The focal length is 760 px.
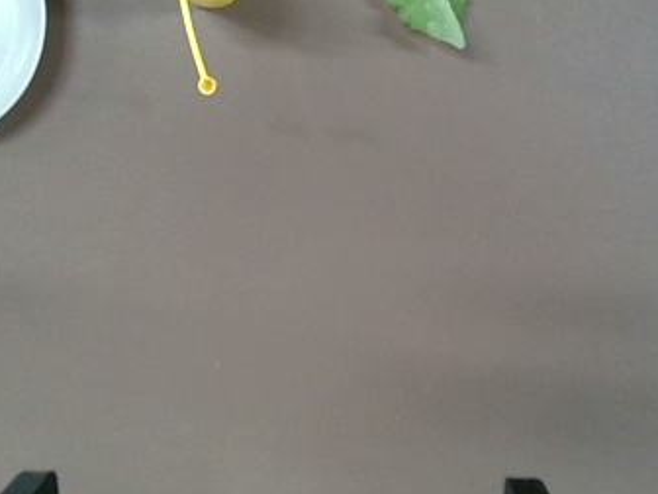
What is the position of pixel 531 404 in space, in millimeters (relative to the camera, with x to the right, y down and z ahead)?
(165, 128, 621)

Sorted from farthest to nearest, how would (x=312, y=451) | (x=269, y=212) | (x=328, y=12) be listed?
(x=312, y=451), (x=269, y=212), (x=328, y=12)

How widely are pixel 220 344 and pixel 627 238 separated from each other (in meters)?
0.332

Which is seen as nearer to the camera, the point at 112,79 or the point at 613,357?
the point at 112,79

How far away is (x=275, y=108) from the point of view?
56.9cm

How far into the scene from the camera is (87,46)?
561 mm

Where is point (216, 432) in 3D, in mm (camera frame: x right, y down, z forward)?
(-93, 152, 633)

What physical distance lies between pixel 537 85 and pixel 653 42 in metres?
0.090

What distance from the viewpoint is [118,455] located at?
25.20 inches

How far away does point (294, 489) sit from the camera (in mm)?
644

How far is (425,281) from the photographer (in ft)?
1.963

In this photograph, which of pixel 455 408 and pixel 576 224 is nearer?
pixel 576 224

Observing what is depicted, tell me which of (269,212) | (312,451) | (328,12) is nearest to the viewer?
(328,12)

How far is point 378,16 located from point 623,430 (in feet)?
1.272

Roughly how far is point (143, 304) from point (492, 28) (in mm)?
344

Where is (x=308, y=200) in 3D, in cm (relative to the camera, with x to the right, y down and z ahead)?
(-1.6, -3.6, 58.6)

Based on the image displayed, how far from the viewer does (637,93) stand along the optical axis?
0.561 meters

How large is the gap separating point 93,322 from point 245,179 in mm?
171

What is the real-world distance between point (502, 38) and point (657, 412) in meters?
0.329

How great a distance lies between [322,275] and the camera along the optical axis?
599mm

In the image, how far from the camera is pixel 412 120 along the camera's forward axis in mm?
570

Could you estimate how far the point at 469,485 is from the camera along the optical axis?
2.098 feet
